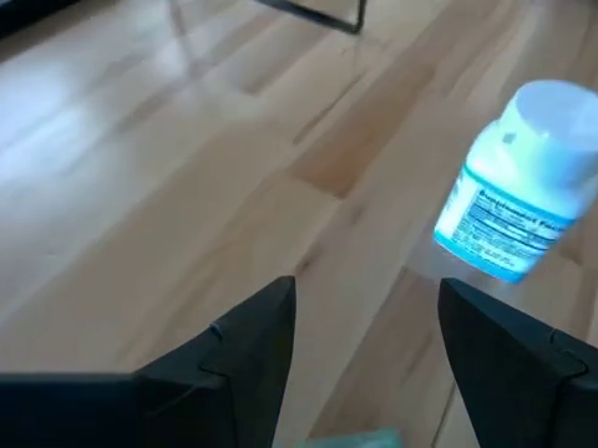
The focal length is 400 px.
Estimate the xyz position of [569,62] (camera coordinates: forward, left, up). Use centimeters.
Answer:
(28.7, -20.7, 12.3)

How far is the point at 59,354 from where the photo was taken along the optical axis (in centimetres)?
17.7

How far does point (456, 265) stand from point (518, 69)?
0.605ft

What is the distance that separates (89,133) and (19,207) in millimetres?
57

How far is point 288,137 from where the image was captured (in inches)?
9.63

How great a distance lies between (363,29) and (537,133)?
222 millimetres

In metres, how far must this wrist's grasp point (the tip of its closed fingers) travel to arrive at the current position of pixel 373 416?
0.075

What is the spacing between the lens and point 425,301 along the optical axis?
0.182m

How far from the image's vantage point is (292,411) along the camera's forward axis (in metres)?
0.160

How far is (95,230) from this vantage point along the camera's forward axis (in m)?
0.211

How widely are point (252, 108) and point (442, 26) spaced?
0.586ft

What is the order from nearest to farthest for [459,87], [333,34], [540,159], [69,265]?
1. [540,159]
2. [69,265]
3. [459,87]
4. [333,34]

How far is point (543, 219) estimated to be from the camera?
0.145 meters

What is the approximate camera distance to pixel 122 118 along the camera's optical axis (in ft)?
0.838

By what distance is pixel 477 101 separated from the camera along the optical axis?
262 mm

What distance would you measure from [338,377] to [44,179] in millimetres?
187

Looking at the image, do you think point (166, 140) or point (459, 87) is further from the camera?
point (459, 87)

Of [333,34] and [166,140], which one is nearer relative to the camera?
[166,140]

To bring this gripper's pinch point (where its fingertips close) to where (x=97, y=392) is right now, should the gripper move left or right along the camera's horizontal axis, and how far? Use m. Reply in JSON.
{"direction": "left", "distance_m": 0.038}

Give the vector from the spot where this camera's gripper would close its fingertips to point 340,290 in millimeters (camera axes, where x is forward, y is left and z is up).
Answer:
(80, 1, -11)

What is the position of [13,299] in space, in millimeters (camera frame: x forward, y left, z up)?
(192, 127, -34)

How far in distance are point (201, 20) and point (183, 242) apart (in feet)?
0.665

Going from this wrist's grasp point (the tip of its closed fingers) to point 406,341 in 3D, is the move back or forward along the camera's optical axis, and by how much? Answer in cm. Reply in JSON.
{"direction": "forward", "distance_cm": 6.5}

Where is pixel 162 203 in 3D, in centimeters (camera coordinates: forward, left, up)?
(21.9, 7.1, 1.1)

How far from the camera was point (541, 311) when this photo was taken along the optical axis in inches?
6.96

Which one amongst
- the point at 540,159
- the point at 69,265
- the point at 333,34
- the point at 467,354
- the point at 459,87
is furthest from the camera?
the point at 333,34

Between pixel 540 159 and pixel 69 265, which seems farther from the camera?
pixel 69 265
